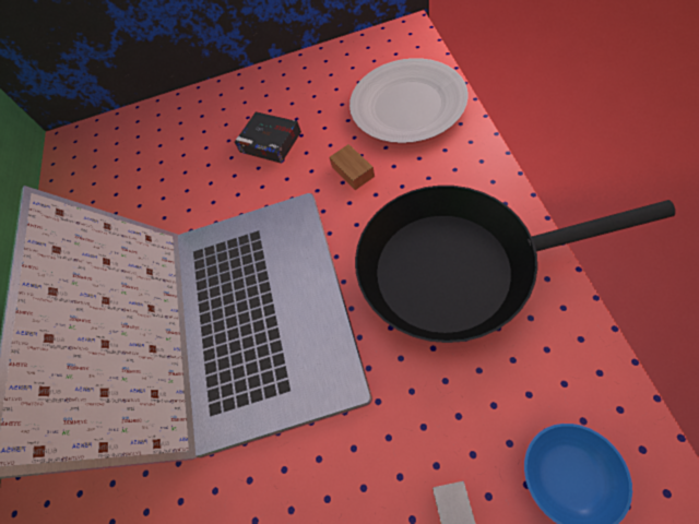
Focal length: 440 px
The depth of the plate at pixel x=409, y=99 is 0.797 metres.
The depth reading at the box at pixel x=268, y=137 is 0.776 metres.
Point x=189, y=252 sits 0.705 metres from the camera.
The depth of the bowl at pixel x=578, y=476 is 0.485 metres.
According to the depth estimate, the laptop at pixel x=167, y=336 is 0.612 metres from the camera.
